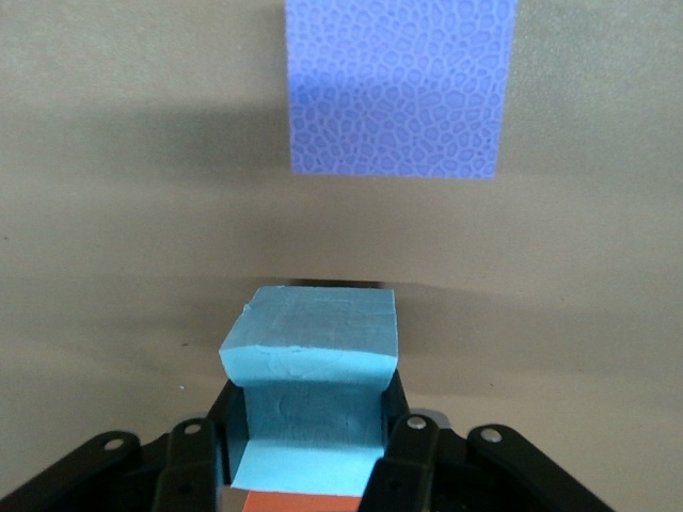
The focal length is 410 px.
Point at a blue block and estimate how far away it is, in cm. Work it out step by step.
Location: (397, 80)
Endpoints: (289, 89), (504, 89)
Span in the image = 504 - 289 = 215 px
Actual span ≈ 6.9 cm
Distance from the camera = focal length × actual span / span in the image = 410 × 6.9 / 215 = 13.2 cm
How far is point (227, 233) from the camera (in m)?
0.201
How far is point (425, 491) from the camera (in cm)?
8.8
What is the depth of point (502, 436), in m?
0.109
